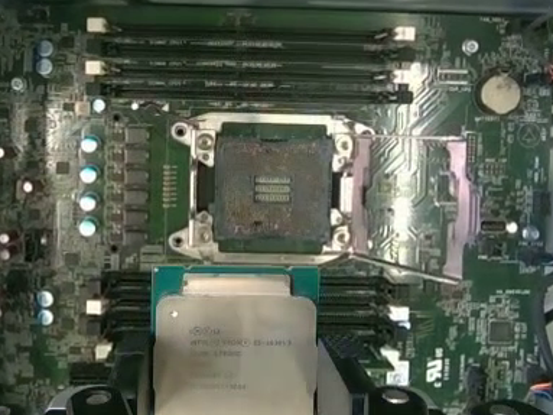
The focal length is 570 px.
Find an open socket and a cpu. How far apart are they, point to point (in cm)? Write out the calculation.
Open socket: pixel (273, 187), depth ≈ 28.9 cm
Cpu: pixel (234, 363), depth ≈ 15.1 cm
Offset across the image ≈ 4.4 cm
Depth offset = 28.9 - 15.1 = 13.8 cm
Straight-line distance = √(offset across the image² + depth offset²) = √(4.4² + 13.8²) = 14.5 cm
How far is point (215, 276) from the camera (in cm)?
16.0
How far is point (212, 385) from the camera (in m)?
0.152
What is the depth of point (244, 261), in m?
0.292
